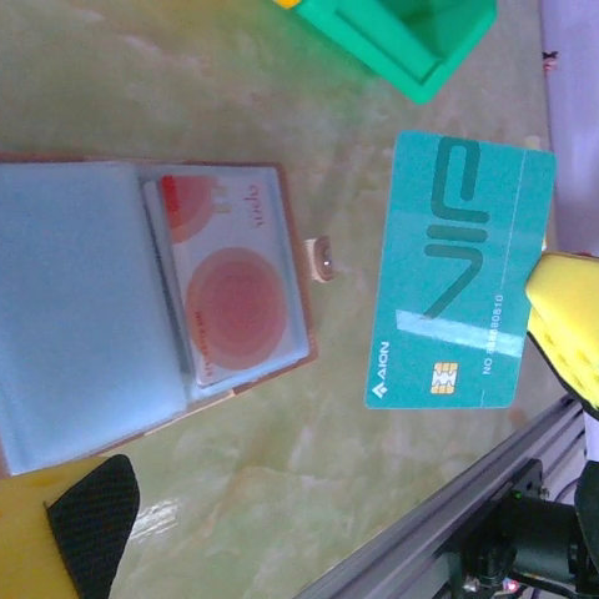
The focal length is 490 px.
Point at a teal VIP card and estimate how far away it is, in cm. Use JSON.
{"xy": [458, 267], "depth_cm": 15.1}
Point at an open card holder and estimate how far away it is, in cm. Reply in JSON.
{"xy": [79, 313], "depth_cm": 16.3}
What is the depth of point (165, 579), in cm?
19.2
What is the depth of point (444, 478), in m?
0.37
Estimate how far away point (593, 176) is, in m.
0.67
